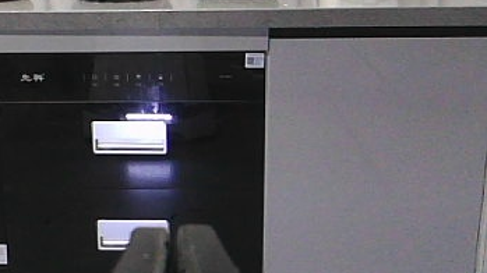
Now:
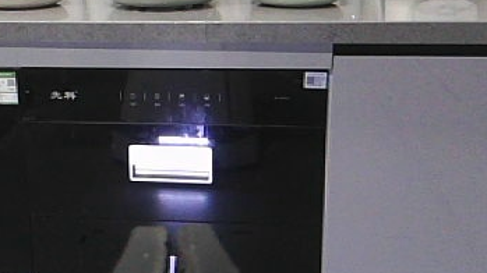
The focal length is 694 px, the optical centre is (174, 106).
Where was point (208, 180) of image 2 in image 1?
[163, 151]
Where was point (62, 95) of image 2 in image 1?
[31, 77]
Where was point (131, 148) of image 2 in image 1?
[94, 124]
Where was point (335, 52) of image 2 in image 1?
[271, 35]
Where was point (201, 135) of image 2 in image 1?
[156, 111]
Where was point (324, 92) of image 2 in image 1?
[262, 71]
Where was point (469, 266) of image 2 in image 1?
[390, 220]
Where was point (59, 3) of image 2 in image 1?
out of view
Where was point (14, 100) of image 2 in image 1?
out of view
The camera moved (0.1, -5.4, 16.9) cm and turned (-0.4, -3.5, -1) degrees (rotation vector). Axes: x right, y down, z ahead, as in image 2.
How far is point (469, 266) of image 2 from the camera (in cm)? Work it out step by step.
Same point in image 1: (390, 220)
Lens distortion: small
Corrected for the turn = (390, 220) rotated by (0.4, 3.5, 1) degrees = (435, 222)
Parallax in y = 222 - 266 = -44 px
Pixels from centre = 222 - 106 = 116 px
Depth = (focal length × move down - pixels from centre × move ahead) / parallax = (694 × (-5.4) - 116 × 16.9) / (-44) = (-3747.6 - 1960.4) / (-44) = -5708 / (-44) = 129.7 cm
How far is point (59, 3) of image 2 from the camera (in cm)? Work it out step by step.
Same point in image 1: out of view, so can't triangulate
Estimated depth ≈ 149.3 cm
